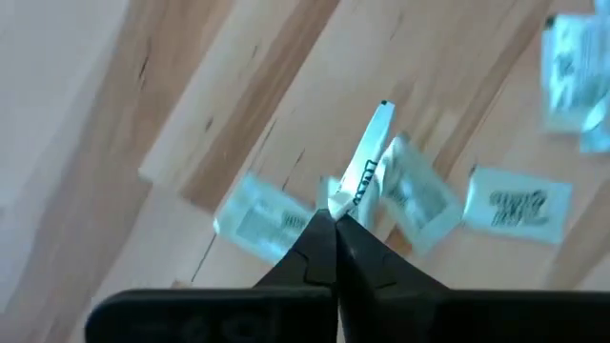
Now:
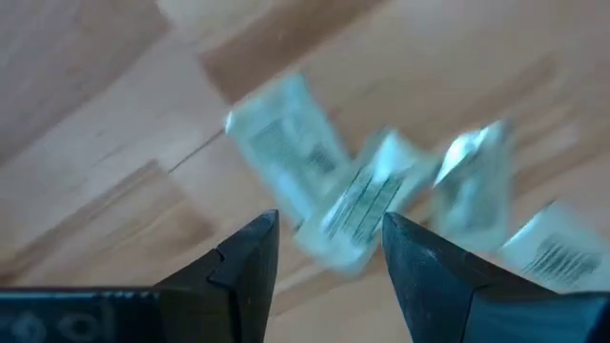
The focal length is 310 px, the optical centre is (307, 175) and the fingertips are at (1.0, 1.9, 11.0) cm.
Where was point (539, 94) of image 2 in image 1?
[411, 105]
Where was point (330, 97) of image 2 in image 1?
[279, 173]
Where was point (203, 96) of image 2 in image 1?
[192, 217]
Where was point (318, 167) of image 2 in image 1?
[293, 226]
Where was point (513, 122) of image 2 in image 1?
[406, 130]
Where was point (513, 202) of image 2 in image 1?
[447, 181]
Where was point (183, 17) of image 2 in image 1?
[158, 173]
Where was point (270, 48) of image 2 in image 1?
[223, 164]
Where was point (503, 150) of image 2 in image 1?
[412, 150]
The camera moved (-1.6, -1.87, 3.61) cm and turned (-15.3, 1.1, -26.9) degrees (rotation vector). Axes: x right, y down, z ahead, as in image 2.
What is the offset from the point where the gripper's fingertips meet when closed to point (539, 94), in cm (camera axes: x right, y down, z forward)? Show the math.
In image 1: (411, 105)
Lens distortion: small
With the camera's turn undone = (411, 105) rotated by (15.3, -1.1, 26.9) degrees = (454, 75)
Parallax in x = 454 − 539 = -85 px
Pixels from centre = 454 − 307 = 147 px
Depth = (focal length × move right − pixels from centre × move ahead) ÷ parallax = (310 × (-1.6) − 147 × 3.61) ÷ (-85) = (-496 − 530.67) ÷ (-85) = -1026.67 ÷ (-85) = 12.1 cm
Right of the camera = (x − centre x) × depth ÷ focal length = (539 − 307) × 12.1 ÷ 310 = 9.1 cm
Down from the camera = (y − centre y) × depth ÷ focal length = (94 − 175) × 12.1 ÷ 310 = -3.2 cm
Offset = (right, down, depth) − fingertips = (9.1, -3.2, 12.1) − (1.0, 1.9, 11.0) = (8.1, -5.1, 1.1) cm
Between the fingers? no
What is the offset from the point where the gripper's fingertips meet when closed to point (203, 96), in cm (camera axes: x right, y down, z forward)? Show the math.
In image 1: (192, 217)
Lens distortion: small
With the camera's turn undone = (192, 217) rotated by (15.3, -1.1, 26.9) degrees = (195, 77)
Parallax in y = 77 − 96 = -19 px
Pixels from centre = 77 − 175 = -98 px
Depth = (focal length × move down − pixels from centre × move ahead) ÷ parallax = (310 × (-1.87) − (-98) × 3.61) ÷ (-19) = (-579.7 − (-353.78)) ÷ (-19) = -225.92 ÷ (-19) = 11.9 cm
Right of the camera = (x − centre x) × depth ÷ focal length = (203 − 307) × 11.9 ÷ 310 = -4.0 cm
Down from the camera = (y − centre y) × depth ÷ focal length = (96 − 175) × 11.9 ÷ 310 = -3.0 cm
Offset = (right, down, depth) − fingertips = (-4.0, -3.0, 11.9) − (1.0, 1.9, 11.0) = (-5.0, -4.9, 0.9) cm
Between the fingers? no
